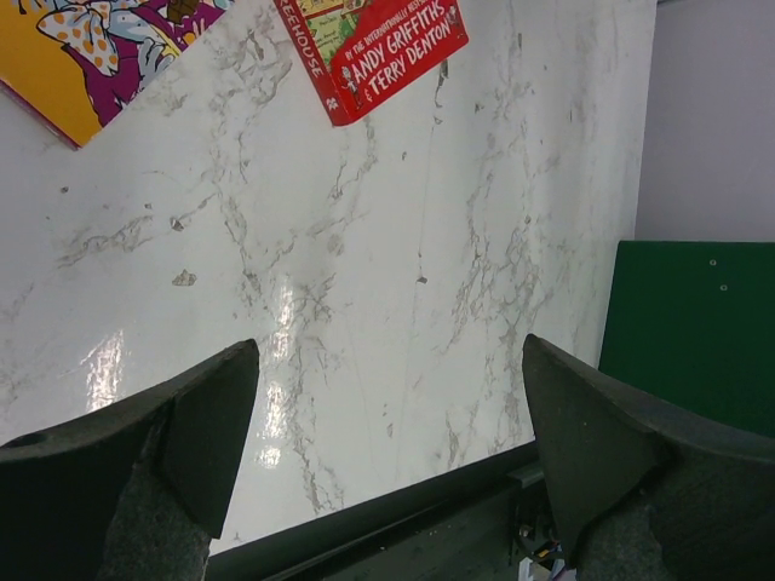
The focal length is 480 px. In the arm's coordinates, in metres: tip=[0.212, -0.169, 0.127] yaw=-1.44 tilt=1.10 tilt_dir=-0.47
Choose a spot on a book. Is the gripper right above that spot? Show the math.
Book: pixel (76, 57)
Spot straight below the gripper: (208, 323)
Offset right in the picture: about -0.057 m
Offset up in the picture: about 0.102 m
Picture right, in the arm's axes = (cos(yaw), sin(yaw)) = (cos(-1.44), sin(-1.44)) = (0.130, -0.991)
Picture up, in the arm's axes = (-sin(yaw), cos(yaw)) = (0.991, 0.130)
Move = offset right * picture right + offset up * picture up = -0.057 * (0.130, -0.991) + 0.102 * (0.991, 0.130) = (0.094, 0.070) m
Goal = tip + move = (0.212, -0.169) + (0.094, 0.070) = (0.306, -0.099) m
Distance to move = sqrt(0.094^2 + 0.070^2) = 0.117 m
Lined up (within 0.02 m)? 0.117 >= 0.02, so no
